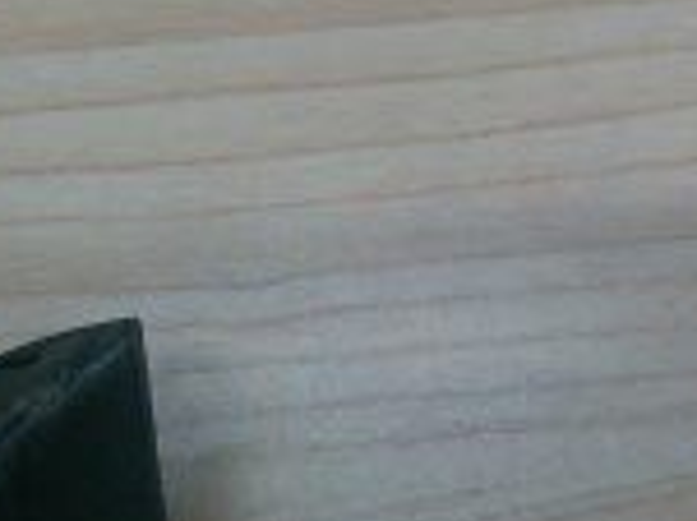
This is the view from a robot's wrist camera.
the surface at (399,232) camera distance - 11.7 cm.
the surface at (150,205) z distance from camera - 12.4 cm.
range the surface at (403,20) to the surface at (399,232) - 3.1 cm.
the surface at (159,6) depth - 13.8 cm.
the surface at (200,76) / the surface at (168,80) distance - 0.4 cm.
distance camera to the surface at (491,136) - 12.1 cm.
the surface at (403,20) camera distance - 13.1 cm.
